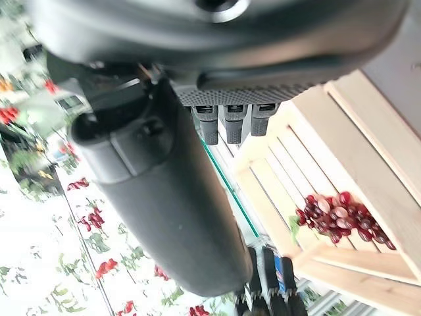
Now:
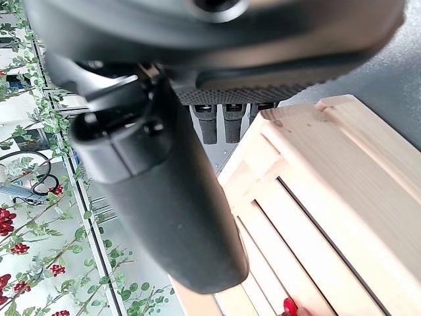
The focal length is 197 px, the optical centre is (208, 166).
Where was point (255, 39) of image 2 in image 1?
on the gripper
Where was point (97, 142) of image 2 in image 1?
on the gripper
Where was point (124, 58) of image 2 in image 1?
on the gripper
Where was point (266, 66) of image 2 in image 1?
on the gripper
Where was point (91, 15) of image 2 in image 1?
on the gripper
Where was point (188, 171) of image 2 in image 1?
on the gripper
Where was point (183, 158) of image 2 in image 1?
on the gripper
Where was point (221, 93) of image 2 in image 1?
on the gripper
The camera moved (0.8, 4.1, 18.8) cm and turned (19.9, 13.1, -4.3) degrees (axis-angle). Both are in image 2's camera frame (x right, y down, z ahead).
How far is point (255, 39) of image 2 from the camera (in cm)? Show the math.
Same point in image 1: it moves with the camera, so can't triangulate
Estimated depth ≈ 4.5 cm
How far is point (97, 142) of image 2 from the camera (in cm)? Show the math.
Same point in image 1: it moves with the camera, so can't triangulate
Estimated depth ≈ 5.4 cm
